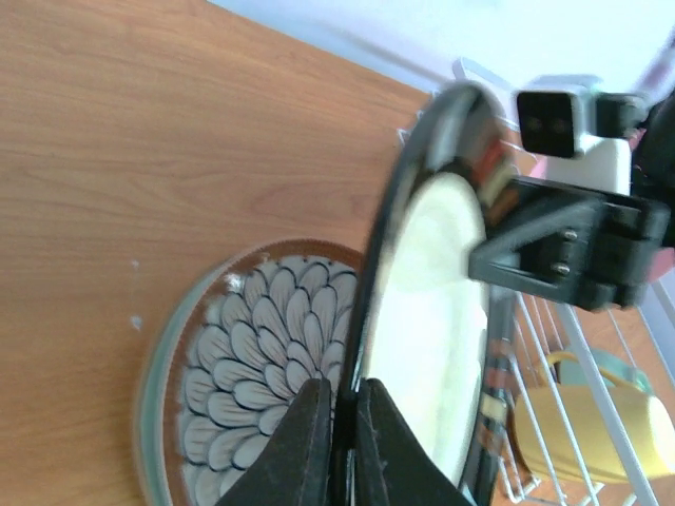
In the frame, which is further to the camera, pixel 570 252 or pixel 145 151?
pixel 145 151

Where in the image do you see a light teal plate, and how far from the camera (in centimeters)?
(148,402), 18.1 centimeters

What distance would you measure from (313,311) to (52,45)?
0.779 ft

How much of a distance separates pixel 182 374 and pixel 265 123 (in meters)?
0.23

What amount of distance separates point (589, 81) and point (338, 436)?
24.1 centimetres

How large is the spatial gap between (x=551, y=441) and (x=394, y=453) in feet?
1.18

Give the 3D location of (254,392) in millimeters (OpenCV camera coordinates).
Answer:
(-44, 77, 229)

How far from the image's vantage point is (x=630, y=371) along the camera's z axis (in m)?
0.44

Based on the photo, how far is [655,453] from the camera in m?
0.30

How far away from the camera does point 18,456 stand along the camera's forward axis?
174 mm

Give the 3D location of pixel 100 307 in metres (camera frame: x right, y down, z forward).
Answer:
(-0.123, 0.028, 0.216)

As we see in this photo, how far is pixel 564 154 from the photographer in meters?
0.25

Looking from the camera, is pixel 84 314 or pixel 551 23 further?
pixel 551 23

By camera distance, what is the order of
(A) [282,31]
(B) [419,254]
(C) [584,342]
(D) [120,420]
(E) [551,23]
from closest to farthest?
(B) [419,254], (D) [120,420], (C) [584,342], (A) [282,31], (E) [551,23]

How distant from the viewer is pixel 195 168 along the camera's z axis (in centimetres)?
28.9

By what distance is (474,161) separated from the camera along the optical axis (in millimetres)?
198

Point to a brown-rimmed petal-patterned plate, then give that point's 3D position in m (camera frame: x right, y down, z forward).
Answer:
(253, 359), at (-0.046, 0.060, 0.236)

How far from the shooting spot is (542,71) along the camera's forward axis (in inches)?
24.24

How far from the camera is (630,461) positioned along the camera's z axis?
10.35 inches
